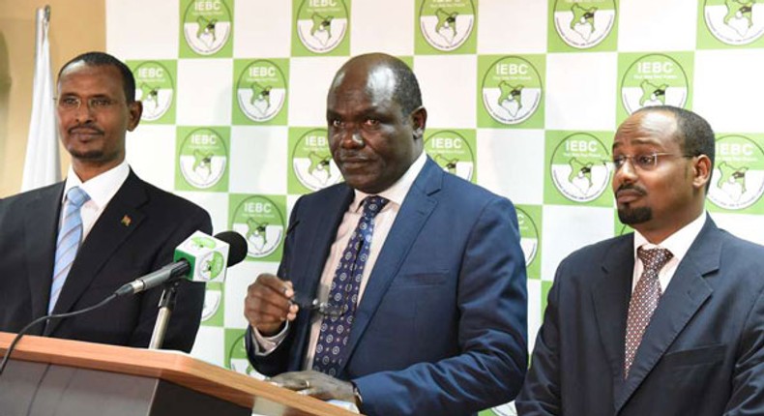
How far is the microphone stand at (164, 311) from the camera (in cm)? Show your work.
Edges: (171, 281), (155, 350)
Actual size: about 15.4 cm
Size in the image = sqrt((171 - 155)^2 + (350 - 281)^2) = 71 px
Focal length: about 950 px
Depth = focal length * actual size / size in the image = 950 * 15.4 / 71 = 206.1 cm
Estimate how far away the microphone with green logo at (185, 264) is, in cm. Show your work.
Edges: (113, 295), (246, 242)
Actual size: about 31.8 cm
Size in the image = sqrt((246 - 113)^2 + (295 - 242)^2) = 143 px
Depth = focal length * actual size / size in the image = 950 * 31.8 / 143 = 211.3 cm
